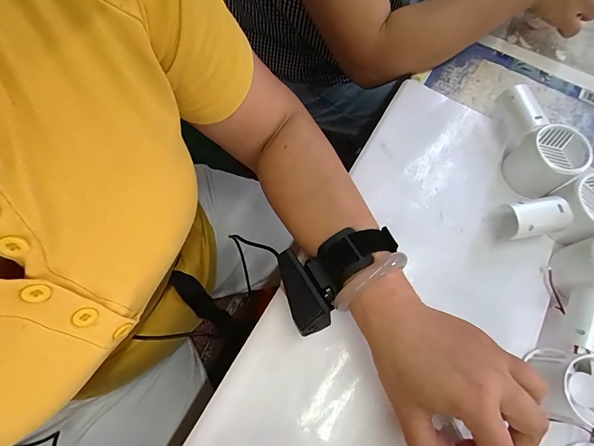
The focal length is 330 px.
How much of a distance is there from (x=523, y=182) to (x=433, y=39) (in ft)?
0.616

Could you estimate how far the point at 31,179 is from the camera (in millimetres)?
167

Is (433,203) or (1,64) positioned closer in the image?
(1,64)

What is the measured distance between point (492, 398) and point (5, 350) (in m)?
0.280

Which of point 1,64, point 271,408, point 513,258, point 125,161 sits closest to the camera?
point 1,64

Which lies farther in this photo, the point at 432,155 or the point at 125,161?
the point at 432,155

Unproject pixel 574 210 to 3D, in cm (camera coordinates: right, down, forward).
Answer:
(25.9, -1.2, 29.5)

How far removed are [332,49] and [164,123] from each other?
0.891ft

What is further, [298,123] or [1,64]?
[298,123]

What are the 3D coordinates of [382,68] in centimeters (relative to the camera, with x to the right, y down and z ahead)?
(10.2, -18.3, 38.7)

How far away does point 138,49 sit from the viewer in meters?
0.183

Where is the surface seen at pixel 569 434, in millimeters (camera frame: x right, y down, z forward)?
(227, 175, 265)

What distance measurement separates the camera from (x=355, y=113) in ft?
2.121

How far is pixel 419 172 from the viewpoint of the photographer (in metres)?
0.359

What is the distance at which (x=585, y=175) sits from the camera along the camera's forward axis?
29.8cm

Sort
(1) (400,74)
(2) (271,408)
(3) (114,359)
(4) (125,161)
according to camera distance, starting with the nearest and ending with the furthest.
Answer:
(4) (125,161) → (2) (271,408) → (3) (114,359) → (1) (400,74)

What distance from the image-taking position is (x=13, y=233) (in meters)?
0.169

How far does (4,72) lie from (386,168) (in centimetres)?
31.1

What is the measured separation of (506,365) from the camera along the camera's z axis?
0.217 metres

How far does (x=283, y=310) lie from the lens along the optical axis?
0.303 metres

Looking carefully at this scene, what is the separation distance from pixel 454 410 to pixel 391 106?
318 millimetres

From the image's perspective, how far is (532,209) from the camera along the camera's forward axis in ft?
0.979

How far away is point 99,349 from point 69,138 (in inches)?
5.27
